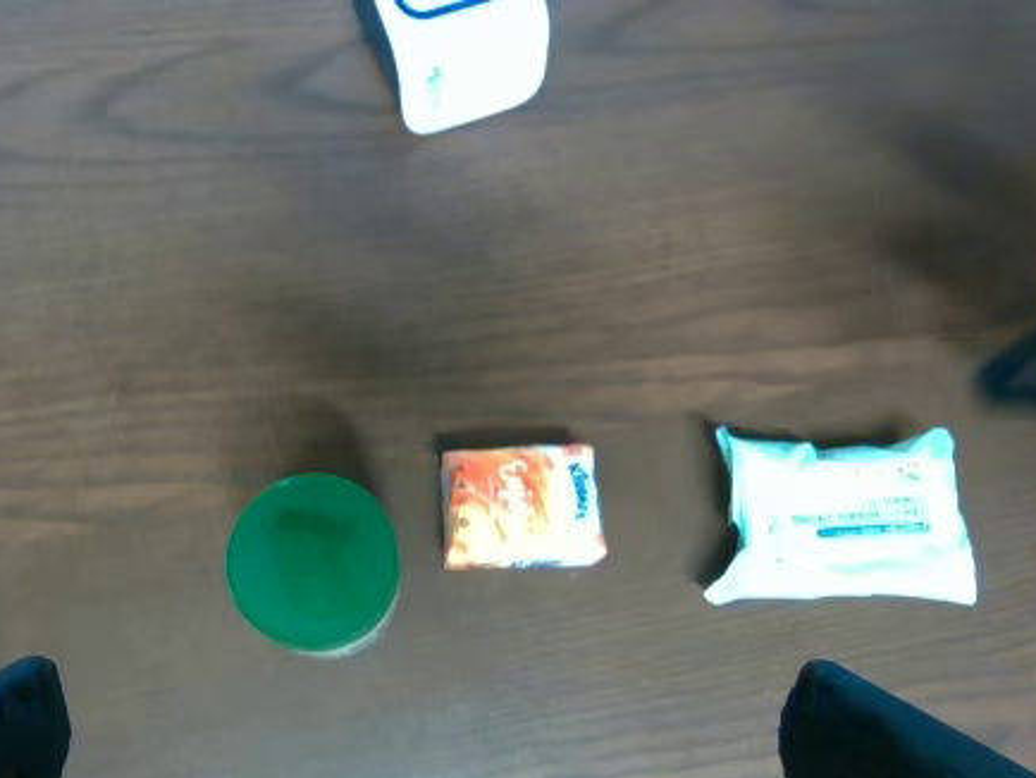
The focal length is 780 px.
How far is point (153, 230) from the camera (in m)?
0.425
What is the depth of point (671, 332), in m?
0.415
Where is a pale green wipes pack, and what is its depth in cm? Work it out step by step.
Location: (846, 511)
Edges: (731, 516), (960, 516)
Apparent size = 960 - 731 = 229 px
True size ≈ 11.0 cm
Distance = focal length × true size / apparent size = 780 × 11.0 / 229 = 37.5 cm
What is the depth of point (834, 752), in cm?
8.3
